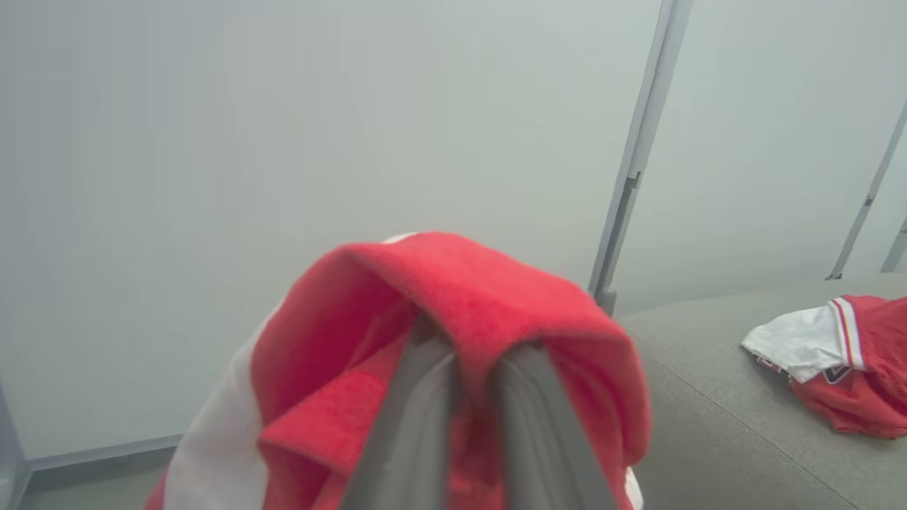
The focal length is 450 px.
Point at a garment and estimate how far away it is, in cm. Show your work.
Pixel: (856, 347)
Edges: (848, 295), (869, 433)
Apparent size = √((869 - 848)² + (433 - 295)²) = 140 px
Physical size ≈ 14.2 cm
Depth = focal length · physical size / apparent size = 450 · 14.2 / 140 = 45.6 cm
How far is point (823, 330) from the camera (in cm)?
46.3
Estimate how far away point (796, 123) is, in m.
1.04
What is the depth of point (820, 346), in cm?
44.5
